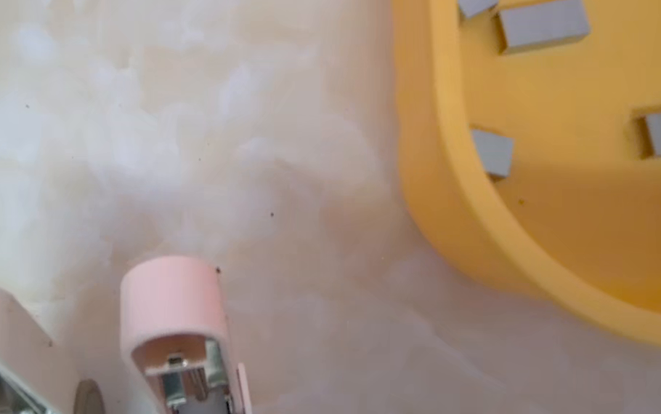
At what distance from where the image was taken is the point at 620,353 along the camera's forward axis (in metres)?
0.18

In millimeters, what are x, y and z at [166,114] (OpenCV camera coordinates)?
(-58, -30, 164)

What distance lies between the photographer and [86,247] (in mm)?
152

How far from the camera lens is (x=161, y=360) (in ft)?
0.31

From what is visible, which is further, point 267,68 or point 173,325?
point 267,68

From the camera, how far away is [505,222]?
111mm

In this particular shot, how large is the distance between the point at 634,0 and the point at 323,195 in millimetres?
123

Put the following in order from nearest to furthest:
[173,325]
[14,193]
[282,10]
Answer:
1. [173,325]
2. [14,193]
3. [282,10]

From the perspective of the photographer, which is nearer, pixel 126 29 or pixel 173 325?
pixel 173 325

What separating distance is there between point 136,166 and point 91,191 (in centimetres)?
1.8

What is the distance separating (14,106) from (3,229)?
4.2 centimetres

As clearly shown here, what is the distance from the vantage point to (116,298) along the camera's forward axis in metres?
0.15

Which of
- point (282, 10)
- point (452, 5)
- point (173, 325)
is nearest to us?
point (173, 325)

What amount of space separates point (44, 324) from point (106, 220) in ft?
0.13

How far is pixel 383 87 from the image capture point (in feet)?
0.59

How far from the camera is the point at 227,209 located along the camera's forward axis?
0.16m

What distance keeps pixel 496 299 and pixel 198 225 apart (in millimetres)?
99

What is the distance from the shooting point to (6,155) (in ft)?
0.49

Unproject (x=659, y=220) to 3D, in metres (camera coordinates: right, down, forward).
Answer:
(0.099, 0.004, 0.189)

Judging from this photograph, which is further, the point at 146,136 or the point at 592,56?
the point at 592,56

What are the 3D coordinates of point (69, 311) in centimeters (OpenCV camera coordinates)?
(-8.6, 3.3, 14.8)

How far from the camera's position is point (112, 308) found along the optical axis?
0.495ft
